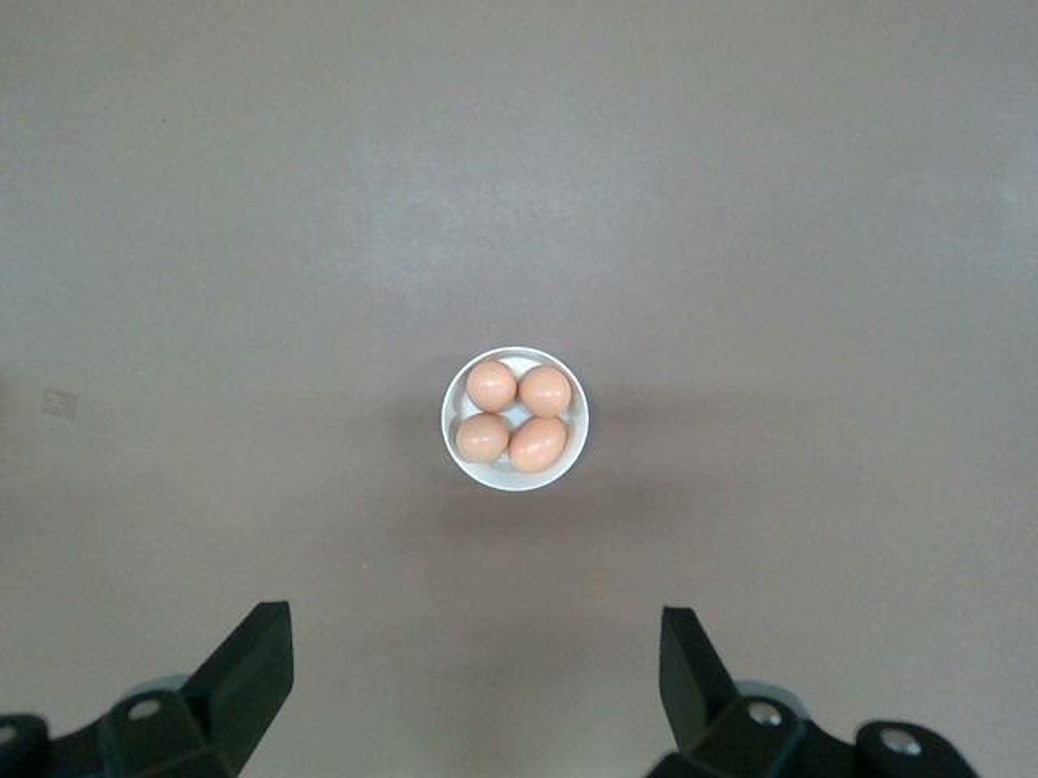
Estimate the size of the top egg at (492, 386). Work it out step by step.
Actual span ≈ 4.2 cm
Edges: (473, 367), (510, 404)
Apparent span = √((510 - 473)² + (404 - 367)²) = 52 px
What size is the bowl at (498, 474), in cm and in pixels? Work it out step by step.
Actual span ≈ 12.1 cm
Edges: (441, 418), (587, 418)
Apparent span = 587 - 441 = 146 px
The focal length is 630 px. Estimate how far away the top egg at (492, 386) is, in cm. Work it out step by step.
Depth = focal length · actual span / apparent span = 630 · 4.2 / 52 = 50.9 cm
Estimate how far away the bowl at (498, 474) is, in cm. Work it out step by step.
Depth = focal length · actual span / apparent span = 630 · 12.1 / 146 = 52.2 cm
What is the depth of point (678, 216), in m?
0.54
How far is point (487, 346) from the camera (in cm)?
55.0
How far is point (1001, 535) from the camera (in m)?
0.59
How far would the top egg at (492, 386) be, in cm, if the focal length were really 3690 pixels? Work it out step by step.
Depth = focal length · actual span / apparent span = 3690 · 4.2 / 52 = 298.0 cm
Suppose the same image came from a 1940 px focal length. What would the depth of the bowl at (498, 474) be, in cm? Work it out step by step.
Depth = focal length · actual span / apparent span = 1940 · 12.1 / 146 = 160.8 cm
